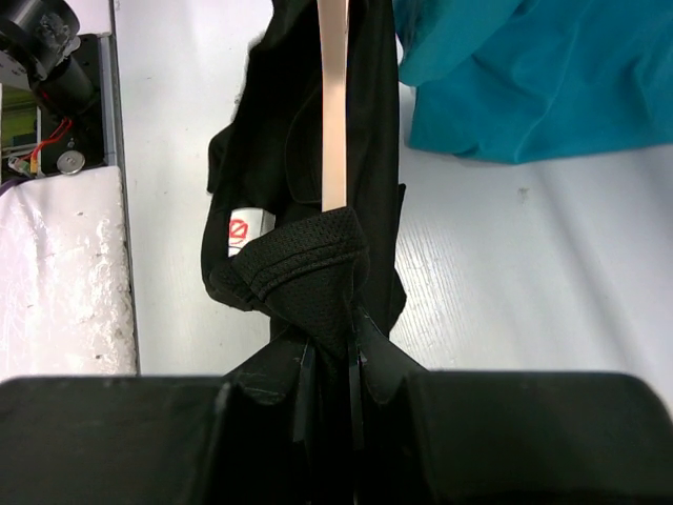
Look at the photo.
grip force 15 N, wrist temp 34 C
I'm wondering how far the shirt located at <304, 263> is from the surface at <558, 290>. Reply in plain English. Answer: Straight-line distance, the surface at <558, 290> to the shirt located at <304, 263>: 41.6 centimetres.
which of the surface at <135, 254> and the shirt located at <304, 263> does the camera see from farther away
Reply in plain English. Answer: Of the surface at <135, 254> and the shirt located at <304, 263>, the one with the larger depth is the surface at <135, 254>.
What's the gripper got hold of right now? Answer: black mesh-like fabric
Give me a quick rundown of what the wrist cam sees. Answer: The view is over a pale, whitish surface with dark fabric in the middle and teal fabric at the upper right. A light beige strip runs down from the top over the dark fabric, and a white tag or label with a red mark shows beside it. Some hardware with red wiring is visible at the upper left, and the gripper is at the bottom.
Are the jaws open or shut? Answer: The gripper is closed, pinching what's between its fingers.
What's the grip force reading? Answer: Grip force is 15 N.
